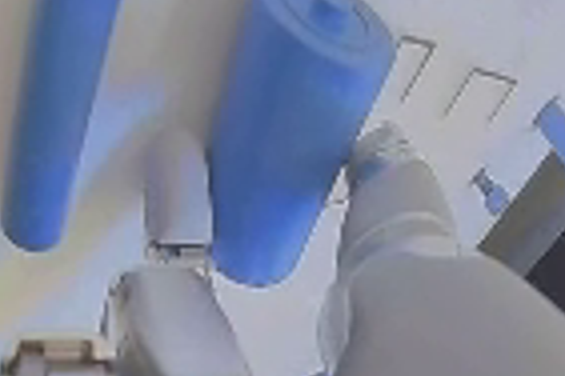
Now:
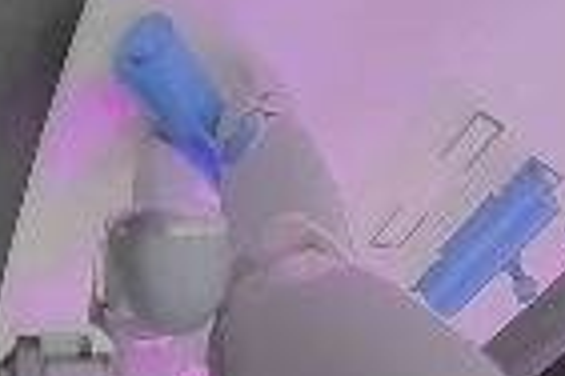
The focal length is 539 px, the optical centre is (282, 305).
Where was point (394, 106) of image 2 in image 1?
hidden
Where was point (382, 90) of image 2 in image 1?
hidden
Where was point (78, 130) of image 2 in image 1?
out of view
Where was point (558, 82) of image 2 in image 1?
out of view
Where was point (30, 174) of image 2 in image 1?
out of view
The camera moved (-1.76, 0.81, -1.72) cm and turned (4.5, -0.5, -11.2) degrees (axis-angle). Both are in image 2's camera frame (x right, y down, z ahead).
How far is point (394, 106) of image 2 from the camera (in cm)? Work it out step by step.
Same point in image 1: hidden, so can't triangulate
Estimated depth ≈ 15.9 cm
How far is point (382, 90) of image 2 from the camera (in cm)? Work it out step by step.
Same point in image 1: hidden, so can't triangulate
Estimated depth ≈ 15.2 cm
